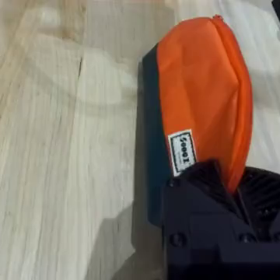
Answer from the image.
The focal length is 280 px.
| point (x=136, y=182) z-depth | 25 cm. |
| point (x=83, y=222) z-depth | 22 cm. |
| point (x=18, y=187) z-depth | 21 cm. |
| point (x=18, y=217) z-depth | 21 cm. |
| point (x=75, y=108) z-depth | 26 cm. |
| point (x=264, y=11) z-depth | 50 cm. |
